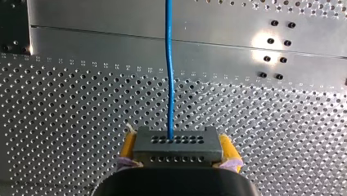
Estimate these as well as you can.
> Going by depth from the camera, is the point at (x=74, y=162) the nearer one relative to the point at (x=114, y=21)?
no
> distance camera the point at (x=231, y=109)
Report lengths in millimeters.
Approximately 473 millimeters.
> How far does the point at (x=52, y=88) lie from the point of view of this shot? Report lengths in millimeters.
Roughly 454 millimeters from the viewpoint.
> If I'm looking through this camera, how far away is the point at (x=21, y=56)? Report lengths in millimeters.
About 435 millimeters.
